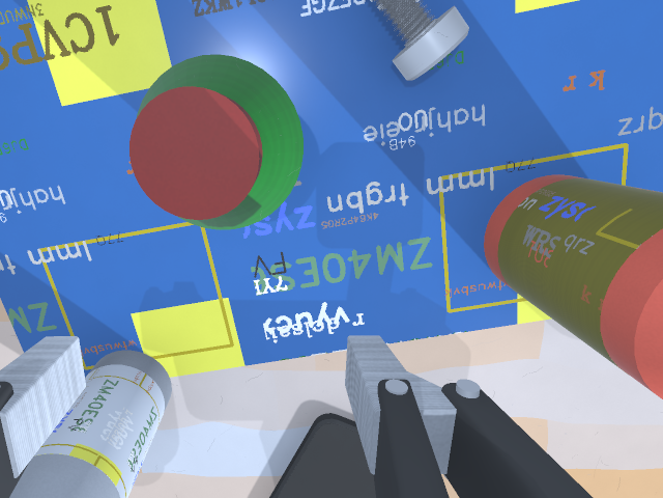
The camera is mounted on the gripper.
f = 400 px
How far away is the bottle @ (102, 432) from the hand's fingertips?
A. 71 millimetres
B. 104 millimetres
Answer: B
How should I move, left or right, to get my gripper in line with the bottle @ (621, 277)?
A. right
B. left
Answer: A
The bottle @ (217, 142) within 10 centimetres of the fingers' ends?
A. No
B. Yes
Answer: B
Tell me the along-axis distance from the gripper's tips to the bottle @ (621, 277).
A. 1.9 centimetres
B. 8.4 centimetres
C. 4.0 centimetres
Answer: A
